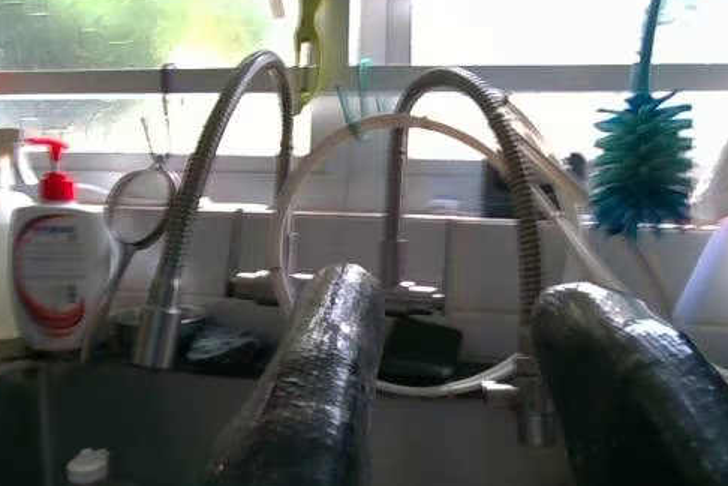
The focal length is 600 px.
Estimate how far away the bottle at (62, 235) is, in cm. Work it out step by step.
True size ≈ 19.4 cm
Opposite edges: (62, 141), (62, 350)
Size in pixels = 350 − 141 = 209 px
Depth = focal length × true size / size in pixels = 600 × 19.4 / 209 = 55.7 cm
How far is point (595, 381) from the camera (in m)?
0.076
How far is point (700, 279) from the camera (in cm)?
46.1
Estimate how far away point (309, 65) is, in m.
0.521
